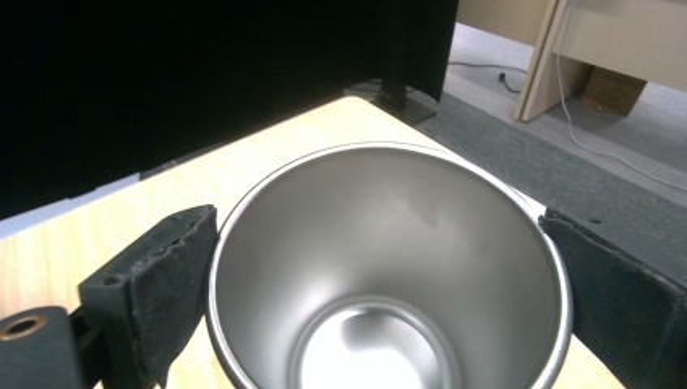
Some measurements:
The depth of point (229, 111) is 110 cm.
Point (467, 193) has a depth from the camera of 10 cm.
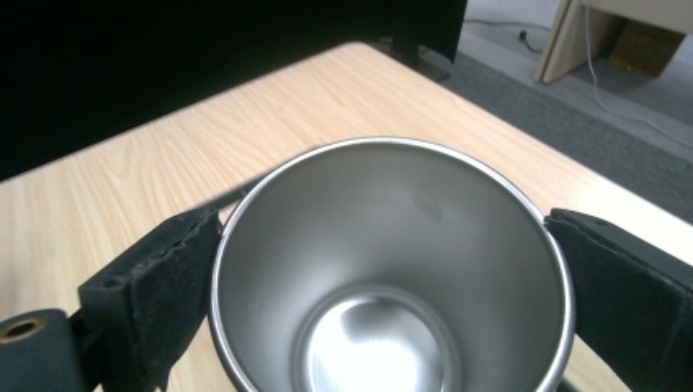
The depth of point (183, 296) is 7 cm.
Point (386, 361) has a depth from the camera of 11 cm.
